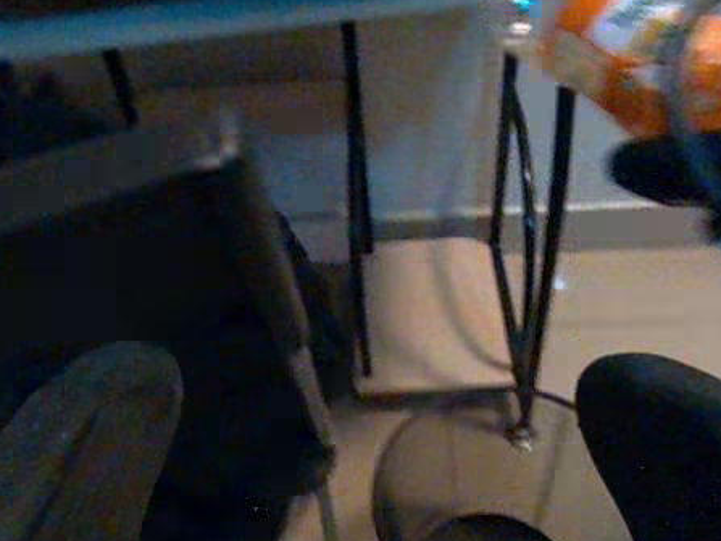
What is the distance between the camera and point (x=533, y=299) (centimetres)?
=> That's 81.3 cm.
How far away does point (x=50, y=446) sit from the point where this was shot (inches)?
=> That's 2.5 in.
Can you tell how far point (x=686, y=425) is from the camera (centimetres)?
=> I'd say 7.7 cm.
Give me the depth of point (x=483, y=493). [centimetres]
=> It's 80.3 cm away.
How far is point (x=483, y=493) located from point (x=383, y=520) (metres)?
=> I get 0.168 m.
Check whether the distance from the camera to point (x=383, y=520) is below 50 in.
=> Yes
